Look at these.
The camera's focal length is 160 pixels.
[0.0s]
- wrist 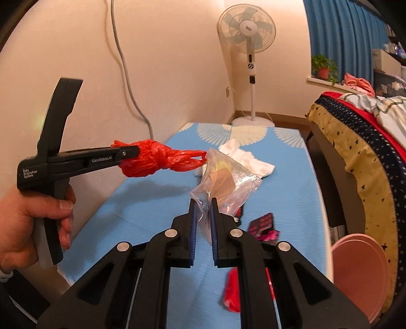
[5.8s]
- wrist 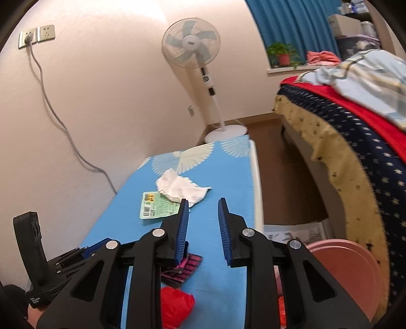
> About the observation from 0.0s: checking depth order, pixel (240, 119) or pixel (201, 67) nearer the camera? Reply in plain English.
Pixel (201, 67) is the nearer one.
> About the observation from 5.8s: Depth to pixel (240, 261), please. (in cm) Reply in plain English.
Approximately 6.4 centimeters.
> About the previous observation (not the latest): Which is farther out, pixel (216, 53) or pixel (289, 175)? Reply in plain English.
Pixel (216, 53).
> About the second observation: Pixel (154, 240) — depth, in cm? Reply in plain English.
7.1 centimeters or so.
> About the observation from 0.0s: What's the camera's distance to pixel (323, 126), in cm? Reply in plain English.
68.6 centimeters, roughly.
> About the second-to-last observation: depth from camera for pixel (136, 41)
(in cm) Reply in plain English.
About 29.2 centimeters.
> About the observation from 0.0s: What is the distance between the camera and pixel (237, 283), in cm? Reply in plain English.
Roughly 15.7 centimeters from the viewpoint.
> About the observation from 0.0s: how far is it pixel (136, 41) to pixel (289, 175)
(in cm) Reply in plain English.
That's roughly 53.3 centimeters.
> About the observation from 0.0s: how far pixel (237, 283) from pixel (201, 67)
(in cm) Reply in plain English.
My estimate is 85.7 centimeters.
